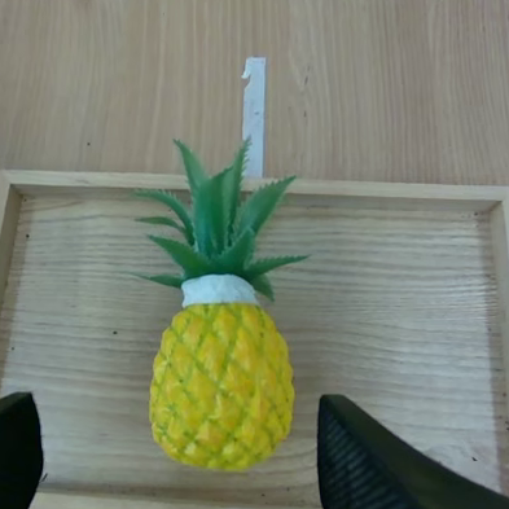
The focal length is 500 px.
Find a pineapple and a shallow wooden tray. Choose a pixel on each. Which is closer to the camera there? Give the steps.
Pineapple: at (222, 385), depth ~ 18.0 cm
Shallow wooden tray: at (403, 316), depth ~ 24.3 cm
Comparison: 18.0 < 24.3
Closer: pineapple
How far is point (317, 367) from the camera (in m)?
0.238
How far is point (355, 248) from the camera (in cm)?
25.3
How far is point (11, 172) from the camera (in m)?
0.257
